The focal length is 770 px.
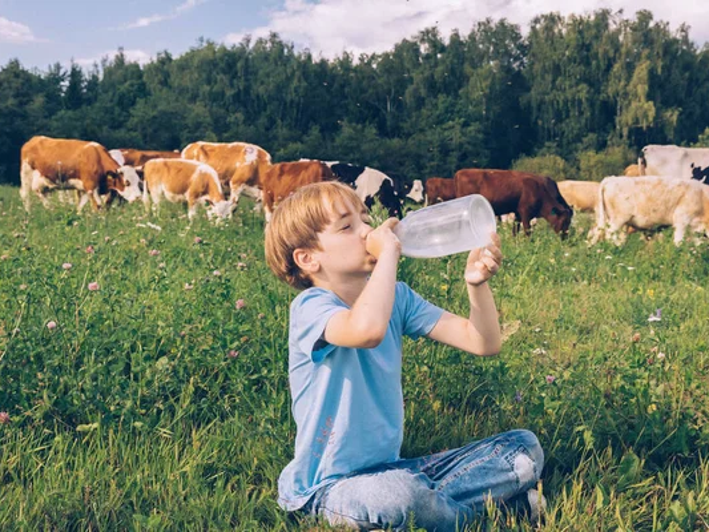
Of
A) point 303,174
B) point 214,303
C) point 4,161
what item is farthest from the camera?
point 4,161

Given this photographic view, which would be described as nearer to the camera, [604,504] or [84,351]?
[604,504]

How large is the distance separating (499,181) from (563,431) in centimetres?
996

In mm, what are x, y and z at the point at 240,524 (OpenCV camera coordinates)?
(-361, 816, 2409)

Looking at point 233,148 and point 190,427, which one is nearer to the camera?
point 190,427

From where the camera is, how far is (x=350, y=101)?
47.4 m

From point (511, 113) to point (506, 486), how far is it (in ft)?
156

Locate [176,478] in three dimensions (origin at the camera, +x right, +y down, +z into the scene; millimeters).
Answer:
(-602, 717, 2578)

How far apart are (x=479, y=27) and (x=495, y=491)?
54.4 m

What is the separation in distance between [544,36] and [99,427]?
49391mm

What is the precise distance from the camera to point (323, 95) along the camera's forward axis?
4705 centimetres

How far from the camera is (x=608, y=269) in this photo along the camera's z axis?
24.4ft

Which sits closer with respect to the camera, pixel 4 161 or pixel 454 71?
pixel 4 161

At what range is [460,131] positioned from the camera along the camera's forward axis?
142ft

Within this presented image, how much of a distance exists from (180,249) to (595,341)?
353 cm

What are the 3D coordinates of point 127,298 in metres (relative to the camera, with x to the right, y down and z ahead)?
(-1.06, 0.15, 3.54)

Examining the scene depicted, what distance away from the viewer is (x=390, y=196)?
14.3 m

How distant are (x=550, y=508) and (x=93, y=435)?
1687 mm

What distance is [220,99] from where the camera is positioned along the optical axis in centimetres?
4942

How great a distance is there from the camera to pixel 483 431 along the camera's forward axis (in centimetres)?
312

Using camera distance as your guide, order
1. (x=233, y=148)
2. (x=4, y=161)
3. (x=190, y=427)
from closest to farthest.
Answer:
(x=190, y=427) < (x=233, y=148) < (x=4, y=161)

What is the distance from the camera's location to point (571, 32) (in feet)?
153

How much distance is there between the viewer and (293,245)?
7.95ft
